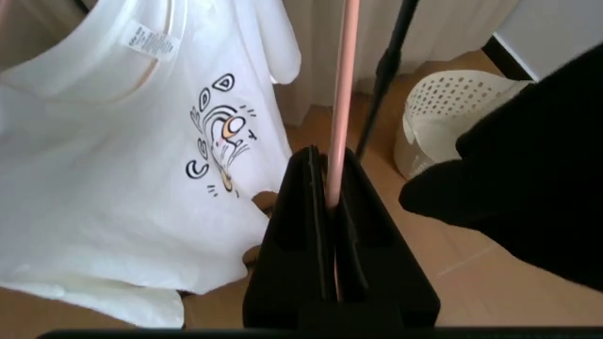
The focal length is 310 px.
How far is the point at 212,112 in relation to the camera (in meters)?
0.457

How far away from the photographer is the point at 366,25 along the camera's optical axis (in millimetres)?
1018

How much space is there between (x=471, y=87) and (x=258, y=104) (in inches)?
39.08

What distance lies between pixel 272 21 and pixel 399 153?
0.836 m

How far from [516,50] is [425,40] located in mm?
485

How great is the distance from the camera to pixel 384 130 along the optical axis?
4.480 feet

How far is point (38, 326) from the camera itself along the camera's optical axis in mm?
1170

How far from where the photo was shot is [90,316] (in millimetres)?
1167

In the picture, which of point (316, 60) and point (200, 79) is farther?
point (316, 60)

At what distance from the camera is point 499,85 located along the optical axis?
1.098 m

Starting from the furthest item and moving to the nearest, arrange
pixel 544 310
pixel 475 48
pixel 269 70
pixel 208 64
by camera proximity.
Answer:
pixel 475 48 → pixel 544 310 → pixel 269 70 → pixel 208 64

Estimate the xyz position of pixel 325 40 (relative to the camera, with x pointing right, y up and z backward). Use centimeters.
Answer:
(8.7, 42.4, -101.5)

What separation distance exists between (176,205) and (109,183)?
0.105 m

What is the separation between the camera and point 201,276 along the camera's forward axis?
528 millimetres

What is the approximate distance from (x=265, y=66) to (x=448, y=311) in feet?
3.463

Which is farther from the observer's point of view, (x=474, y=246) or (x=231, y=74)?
(x=474, y=246)

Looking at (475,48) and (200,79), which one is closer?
(200,79)

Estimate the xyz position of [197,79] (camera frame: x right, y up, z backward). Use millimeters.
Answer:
(-129, 113, -386)

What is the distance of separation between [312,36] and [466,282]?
103.3 cm

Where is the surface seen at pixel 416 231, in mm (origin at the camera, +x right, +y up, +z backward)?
(463, -246, -1203)

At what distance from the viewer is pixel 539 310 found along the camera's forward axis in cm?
107.7

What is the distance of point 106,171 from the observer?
1.040 feet

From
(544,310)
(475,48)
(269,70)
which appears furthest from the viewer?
(475,48)
